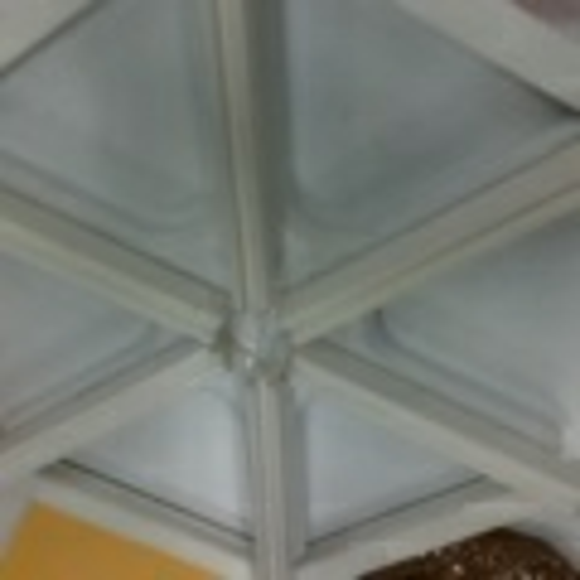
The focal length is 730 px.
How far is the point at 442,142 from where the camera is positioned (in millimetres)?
150

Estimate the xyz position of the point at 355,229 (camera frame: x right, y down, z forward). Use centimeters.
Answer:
(0.9, -1.8, 16.0)

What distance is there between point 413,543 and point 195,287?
9.7 cm

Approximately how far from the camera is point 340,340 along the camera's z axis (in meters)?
0.173

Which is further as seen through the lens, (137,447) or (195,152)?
(137,447)

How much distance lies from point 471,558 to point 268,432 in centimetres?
7.8

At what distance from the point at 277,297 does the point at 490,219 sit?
48 mm

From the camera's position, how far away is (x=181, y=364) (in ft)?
0.549

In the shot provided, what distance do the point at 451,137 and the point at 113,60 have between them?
70 mm

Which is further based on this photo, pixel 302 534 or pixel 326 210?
pixel 302 534

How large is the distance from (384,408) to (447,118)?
0.065m

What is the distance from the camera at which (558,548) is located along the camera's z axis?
0.210m

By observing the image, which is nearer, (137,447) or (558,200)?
(558,200)

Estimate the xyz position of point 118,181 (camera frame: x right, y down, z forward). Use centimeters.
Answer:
(-4.3, -2.9, 16.2)

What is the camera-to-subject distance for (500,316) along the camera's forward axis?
0.571 feet

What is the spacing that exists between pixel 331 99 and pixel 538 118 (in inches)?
1.62

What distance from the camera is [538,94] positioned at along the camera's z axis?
0.466ft

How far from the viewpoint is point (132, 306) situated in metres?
0.161

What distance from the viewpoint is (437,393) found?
0.579ft

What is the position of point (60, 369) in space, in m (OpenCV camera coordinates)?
(-0.063, 0.014, 0.184)

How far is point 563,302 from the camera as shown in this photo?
171 mm
